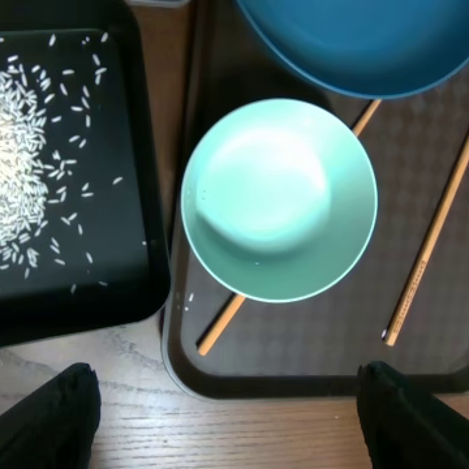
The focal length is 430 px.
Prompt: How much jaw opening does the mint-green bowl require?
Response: 12.0 centimeters.

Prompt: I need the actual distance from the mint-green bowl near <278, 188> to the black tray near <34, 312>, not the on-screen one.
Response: 18.0 centimeters.

